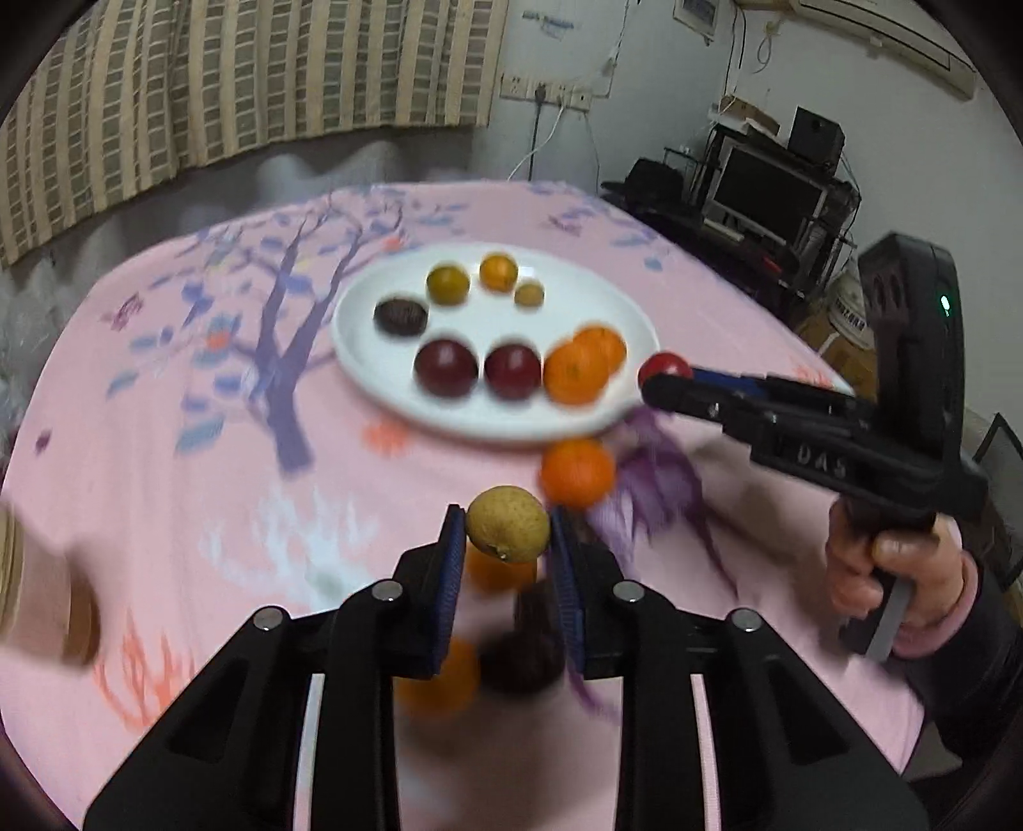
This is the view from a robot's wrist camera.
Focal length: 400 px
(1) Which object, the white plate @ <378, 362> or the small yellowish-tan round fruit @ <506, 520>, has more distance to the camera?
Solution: the white plate
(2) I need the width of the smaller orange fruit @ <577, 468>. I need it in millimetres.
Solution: 43 mm
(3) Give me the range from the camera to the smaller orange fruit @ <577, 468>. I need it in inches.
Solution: 8.2 in
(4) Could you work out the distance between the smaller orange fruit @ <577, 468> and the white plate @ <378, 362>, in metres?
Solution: 0.162 m
